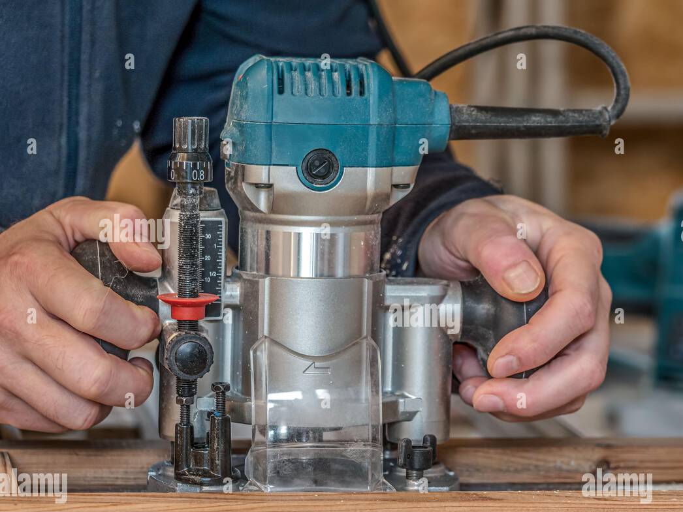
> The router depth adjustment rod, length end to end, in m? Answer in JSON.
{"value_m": 0.182}
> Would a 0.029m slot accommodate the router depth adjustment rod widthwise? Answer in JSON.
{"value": true}
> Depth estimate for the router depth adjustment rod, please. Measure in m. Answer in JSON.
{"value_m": 0.828}
